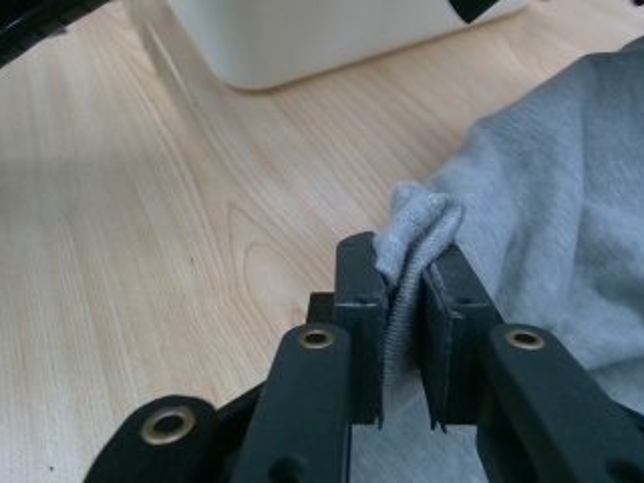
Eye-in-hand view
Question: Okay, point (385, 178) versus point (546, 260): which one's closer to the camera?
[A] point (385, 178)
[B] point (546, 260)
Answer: [B]

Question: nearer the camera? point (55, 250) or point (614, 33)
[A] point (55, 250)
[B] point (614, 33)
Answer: [A]

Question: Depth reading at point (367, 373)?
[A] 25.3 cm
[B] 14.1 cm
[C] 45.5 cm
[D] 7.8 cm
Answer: [D]

